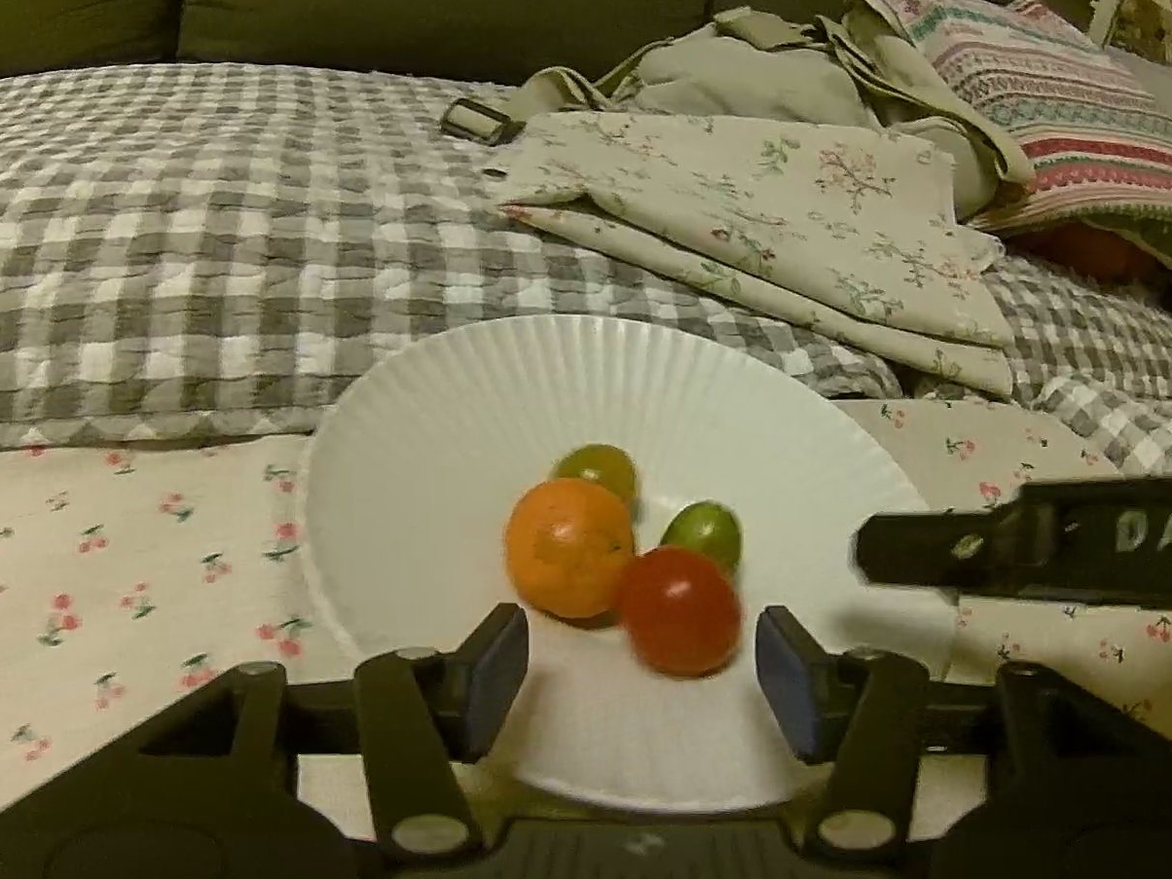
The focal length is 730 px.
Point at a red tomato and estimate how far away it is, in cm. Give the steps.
Position in the image: (677, 597)
Edges: (651, 550), (709, 673)
Span in the image = √((709 − 651)² + (673 − 550)²) = 136 px
True span ≈ 4.0 cm
Depth = focal length × true span ÷ span in the image = 730 × 4.0 ÷ 136 = 21.5 cm
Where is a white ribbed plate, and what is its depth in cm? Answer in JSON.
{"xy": [421, 460], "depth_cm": 23.6}
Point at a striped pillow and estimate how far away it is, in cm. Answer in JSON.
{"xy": [1115, 162], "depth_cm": 47.8}
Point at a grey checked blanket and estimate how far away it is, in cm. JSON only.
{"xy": [141, 250], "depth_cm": 23.8}
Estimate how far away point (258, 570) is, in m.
0.207
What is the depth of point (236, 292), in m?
0.250
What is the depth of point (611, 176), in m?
0.379
